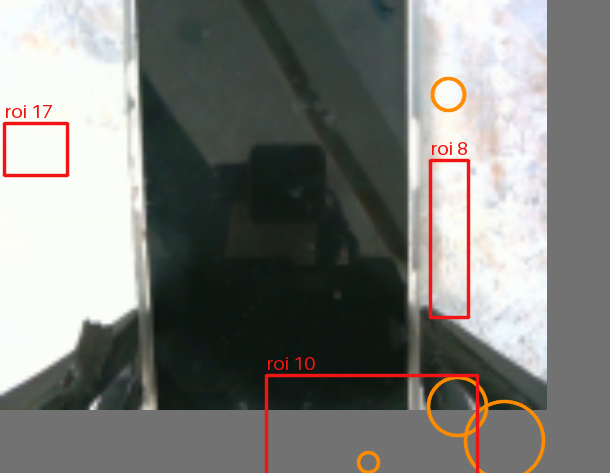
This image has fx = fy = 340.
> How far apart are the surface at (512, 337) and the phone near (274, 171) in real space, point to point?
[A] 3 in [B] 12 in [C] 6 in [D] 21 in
[A]
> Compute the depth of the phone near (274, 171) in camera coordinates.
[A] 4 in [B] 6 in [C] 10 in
[A]
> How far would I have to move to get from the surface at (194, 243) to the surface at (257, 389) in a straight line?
2 in
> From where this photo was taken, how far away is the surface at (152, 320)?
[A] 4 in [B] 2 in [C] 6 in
[A]
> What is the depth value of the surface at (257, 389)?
4 in
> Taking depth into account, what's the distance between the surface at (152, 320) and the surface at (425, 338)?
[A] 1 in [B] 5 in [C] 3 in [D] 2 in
[C]
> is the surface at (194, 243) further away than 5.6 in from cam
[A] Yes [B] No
[B]
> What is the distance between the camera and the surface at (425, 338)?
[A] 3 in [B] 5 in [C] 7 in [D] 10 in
[A]
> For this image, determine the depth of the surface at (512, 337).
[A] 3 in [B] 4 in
[B]
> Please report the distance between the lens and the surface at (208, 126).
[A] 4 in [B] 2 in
[A]
